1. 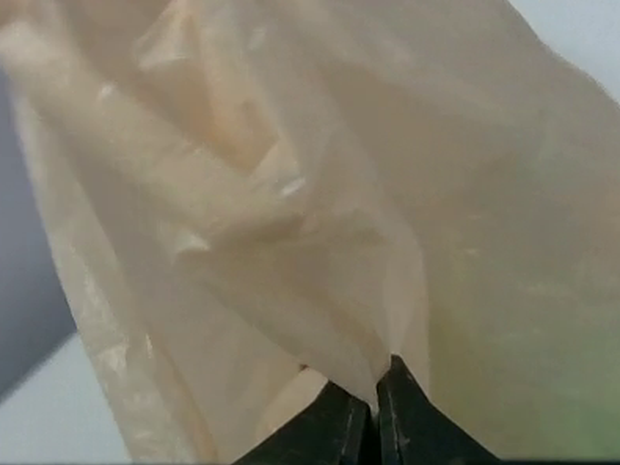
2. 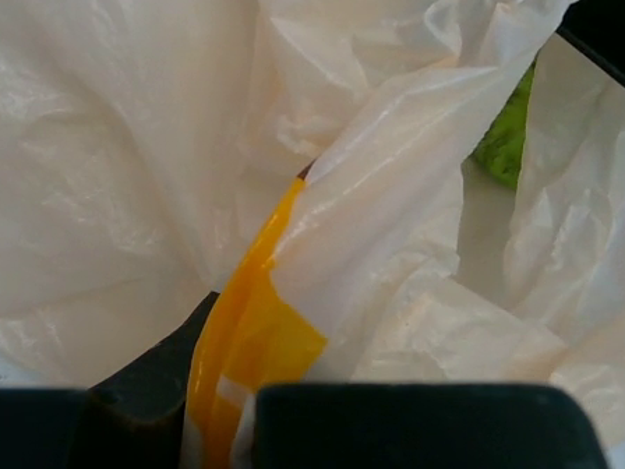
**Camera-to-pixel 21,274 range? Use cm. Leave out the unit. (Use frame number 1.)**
48.6

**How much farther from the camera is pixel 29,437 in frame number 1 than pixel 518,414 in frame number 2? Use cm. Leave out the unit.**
39.4

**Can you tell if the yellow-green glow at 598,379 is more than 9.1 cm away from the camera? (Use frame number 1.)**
yes

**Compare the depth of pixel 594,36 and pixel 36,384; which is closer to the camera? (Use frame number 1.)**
pixel 594,36

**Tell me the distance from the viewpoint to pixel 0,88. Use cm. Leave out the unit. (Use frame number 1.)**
42.0

